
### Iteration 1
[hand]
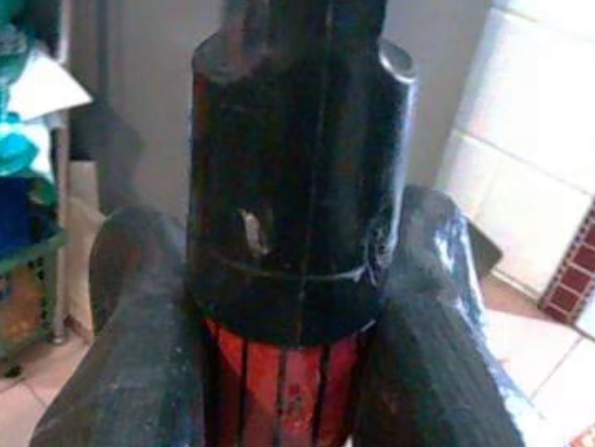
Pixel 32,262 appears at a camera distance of 36.4 in.
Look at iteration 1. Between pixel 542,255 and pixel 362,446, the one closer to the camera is pixel 362,446.
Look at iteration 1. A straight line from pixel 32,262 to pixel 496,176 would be 34.5 in long.

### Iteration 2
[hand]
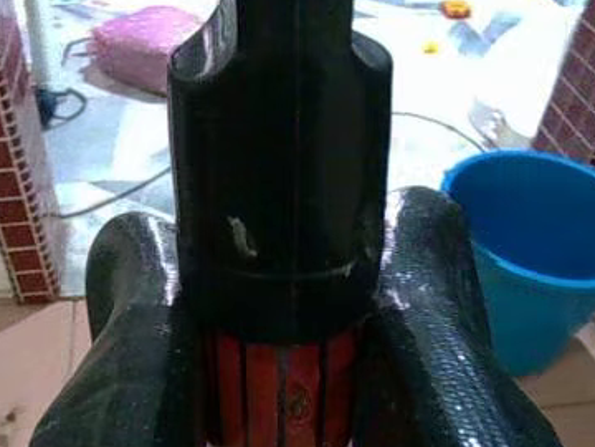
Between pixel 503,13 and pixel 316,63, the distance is 78.1 in.
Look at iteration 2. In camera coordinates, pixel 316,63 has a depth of 2.5 in.
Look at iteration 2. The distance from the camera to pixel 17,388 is 36.5 in.
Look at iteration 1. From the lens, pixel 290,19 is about 2.4 in away.
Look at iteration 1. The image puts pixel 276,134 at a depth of 2.5 in.
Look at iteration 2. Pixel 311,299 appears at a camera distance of 2.8 in.
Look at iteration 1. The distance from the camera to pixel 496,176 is 53.0 in.
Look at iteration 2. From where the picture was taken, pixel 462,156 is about 55.3 in away.
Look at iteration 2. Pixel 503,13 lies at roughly 74.5 in from the camera.
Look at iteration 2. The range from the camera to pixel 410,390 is 2.6 in.
